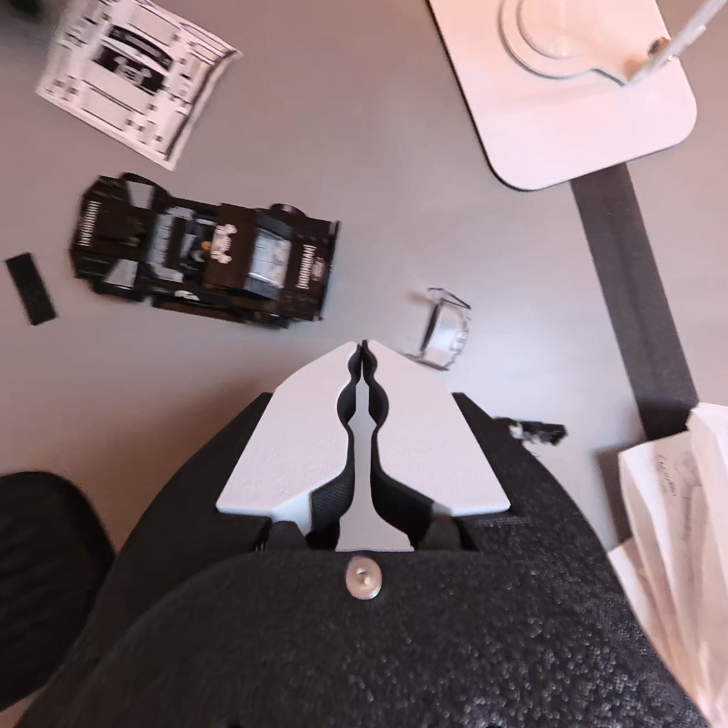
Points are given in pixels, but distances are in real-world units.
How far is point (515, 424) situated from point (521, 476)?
0.503 feet

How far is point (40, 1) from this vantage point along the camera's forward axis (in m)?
0.217

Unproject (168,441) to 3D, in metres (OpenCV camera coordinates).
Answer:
(-0.132, 0.053, 0.207)

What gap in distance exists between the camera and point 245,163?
8.64 inches

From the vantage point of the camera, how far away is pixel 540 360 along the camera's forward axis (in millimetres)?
222

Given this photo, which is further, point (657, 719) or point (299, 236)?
point (299, 236)

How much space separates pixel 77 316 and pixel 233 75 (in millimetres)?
204

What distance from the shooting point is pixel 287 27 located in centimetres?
22.6

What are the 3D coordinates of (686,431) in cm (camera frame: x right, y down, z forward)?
(22.7, 4.8, 21.5)

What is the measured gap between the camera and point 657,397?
0.225 meters

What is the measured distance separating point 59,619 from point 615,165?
48.1cm

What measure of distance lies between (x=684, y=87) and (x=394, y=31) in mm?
226

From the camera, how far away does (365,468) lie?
0.212 m

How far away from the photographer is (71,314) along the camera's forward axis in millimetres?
208

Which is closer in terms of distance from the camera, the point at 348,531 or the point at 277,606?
the point at 277,606

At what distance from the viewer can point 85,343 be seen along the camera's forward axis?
20.7 centimetres

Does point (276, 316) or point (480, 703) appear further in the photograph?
point (276, 316)

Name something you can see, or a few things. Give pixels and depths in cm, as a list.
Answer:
- small black-grey assembly (527,429): 20.4 cm
- sticker sheet (130,79): 21.5 cm
- dark strip (630,295): 22.8 cm
